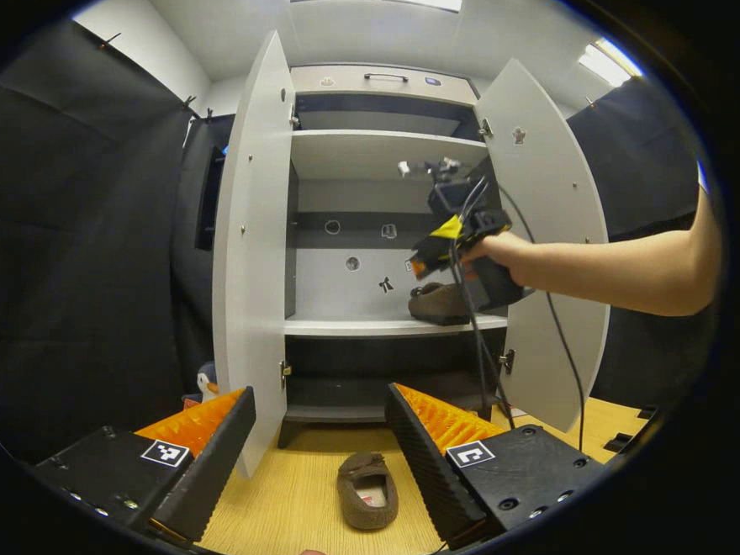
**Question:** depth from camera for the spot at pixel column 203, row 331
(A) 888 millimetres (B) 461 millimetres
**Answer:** A

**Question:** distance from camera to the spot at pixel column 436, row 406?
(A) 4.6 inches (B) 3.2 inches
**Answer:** A

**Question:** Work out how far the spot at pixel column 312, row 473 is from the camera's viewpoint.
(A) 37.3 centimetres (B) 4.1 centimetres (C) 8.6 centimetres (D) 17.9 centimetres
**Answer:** A

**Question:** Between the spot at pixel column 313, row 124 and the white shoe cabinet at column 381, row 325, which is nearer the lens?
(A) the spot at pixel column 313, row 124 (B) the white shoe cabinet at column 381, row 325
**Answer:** B

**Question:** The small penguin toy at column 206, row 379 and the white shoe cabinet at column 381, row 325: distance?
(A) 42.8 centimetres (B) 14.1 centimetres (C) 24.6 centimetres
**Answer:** A

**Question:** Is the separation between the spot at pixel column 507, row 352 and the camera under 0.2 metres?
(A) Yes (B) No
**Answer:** B

